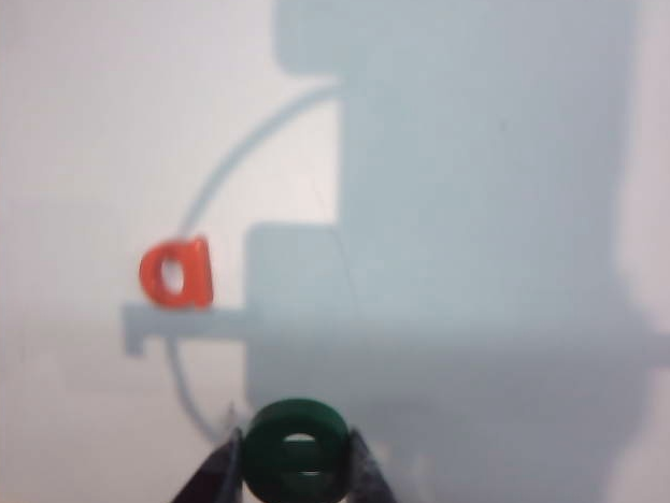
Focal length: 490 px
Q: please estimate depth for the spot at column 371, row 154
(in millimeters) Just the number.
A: 139
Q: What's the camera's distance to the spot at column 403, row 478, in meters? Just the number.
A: 0.163
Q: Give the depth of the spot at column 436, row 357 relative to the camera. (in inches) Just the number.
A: 6.0
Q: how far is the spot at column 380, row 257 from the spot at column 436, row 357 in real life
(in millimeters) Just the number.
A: 36
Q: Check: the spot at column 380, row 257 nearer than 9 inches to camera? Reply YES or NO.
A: YES.
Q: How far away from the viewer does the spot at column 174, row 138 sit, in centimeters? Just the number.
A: 14.4
